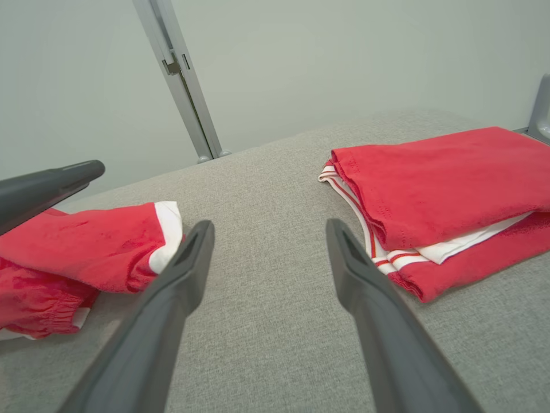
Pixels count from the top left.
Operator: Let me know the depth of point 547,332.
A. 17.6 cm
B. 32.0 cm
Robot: A
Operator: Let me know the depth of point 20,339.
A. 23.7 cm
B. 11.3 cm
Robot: A
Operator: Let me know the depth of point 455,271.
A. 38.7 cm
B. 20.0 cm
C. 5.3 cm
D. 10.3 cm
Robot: B
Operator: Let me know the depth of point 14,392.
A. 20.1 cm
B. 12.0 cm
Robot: A
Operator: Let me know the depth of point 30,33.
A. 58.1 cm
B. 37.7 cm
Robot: A
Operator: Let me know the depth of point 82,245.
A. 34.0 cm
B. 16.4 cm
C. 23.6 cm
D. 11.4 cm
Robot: C
